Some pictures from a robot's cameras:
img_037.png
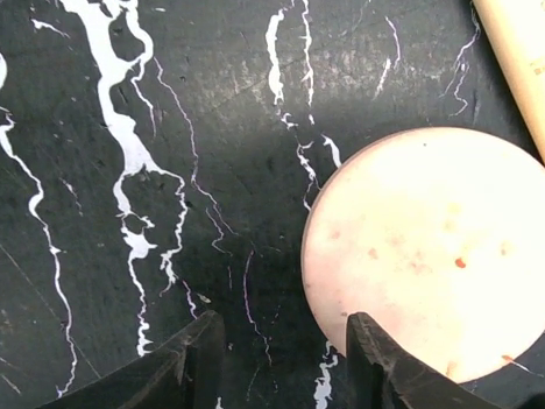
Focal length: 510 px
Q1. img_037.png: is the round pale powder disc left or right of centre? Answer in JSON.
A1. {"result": "right"}

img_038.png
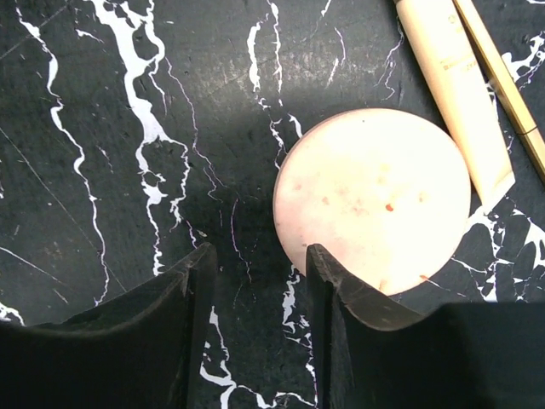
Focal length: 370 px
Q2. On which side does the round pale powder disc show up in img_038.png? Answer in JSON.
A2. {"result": "right"}

